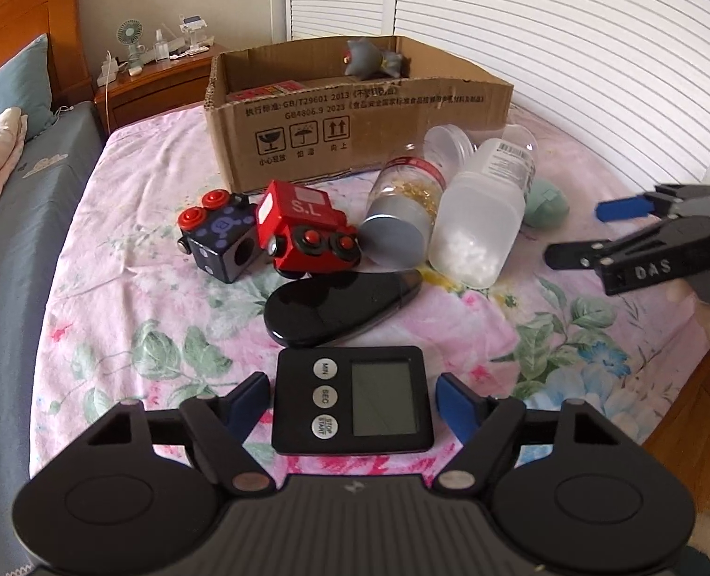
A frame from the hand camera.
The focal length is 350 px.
- closer to camera (the spot at pixel (155, 382) vs the spot at pixel (189, 106)): The spot at pixel (155, 382)
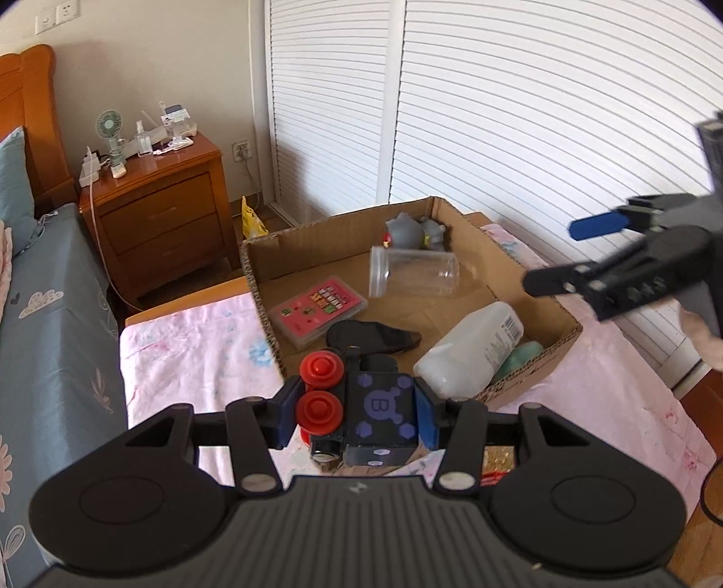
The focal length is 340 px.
- closer to camera (the spot at pixel (104, 326) vs the spot at pixel (576, 71)): The spot at pixel (576, 71)
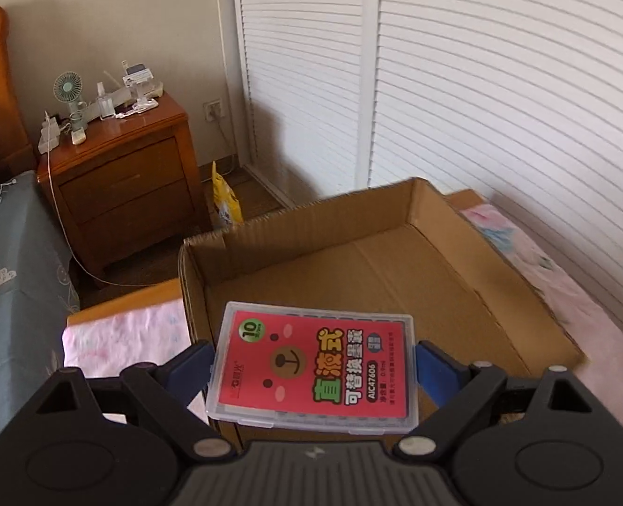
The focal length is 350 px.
- closer to camera (the spot at pixel (474, 83) vs the spot at pixel (566, 346)): The spot at pixel (566, 346)
